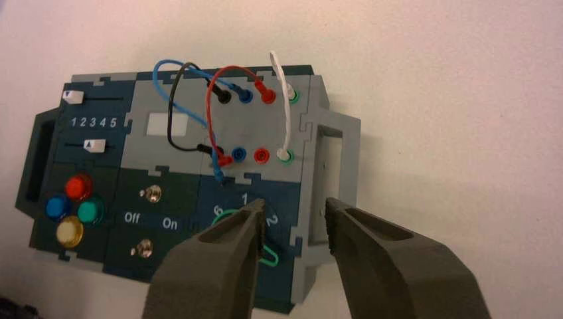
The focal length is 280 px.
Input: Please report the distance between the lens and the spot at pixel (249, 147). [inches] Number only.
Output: 10.4
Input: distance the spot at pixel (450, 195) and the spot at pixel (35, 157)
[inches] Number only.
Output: 19.1
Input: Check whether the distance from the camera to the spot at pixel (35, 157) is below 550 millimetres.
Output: yes
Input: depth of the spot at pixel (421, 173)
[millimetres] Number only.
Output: 299
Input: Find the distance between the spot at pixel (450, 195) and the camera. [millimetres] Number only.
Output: 288
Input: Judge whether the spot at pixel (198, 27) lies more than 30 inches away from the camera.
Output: no
